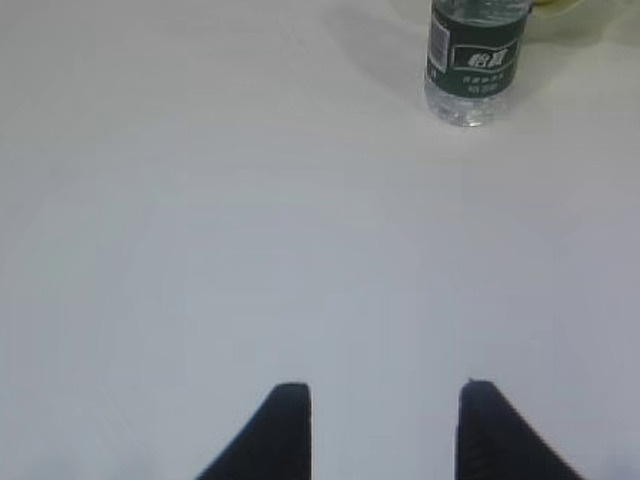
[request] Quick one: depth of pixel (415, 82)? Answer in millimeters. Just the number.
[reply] 502
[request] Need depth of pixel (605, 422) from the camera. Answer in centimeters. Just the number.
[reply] 34.0
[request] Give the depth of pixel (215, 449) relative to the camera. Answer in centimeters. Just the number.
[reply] 34.0
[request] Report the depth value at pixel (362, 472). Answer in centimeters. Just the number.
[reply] 33.0
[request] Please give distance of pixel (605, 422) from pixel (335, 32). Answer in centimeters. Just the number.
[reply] 34.4
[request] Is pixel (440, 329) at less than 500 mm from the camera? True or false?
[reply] true
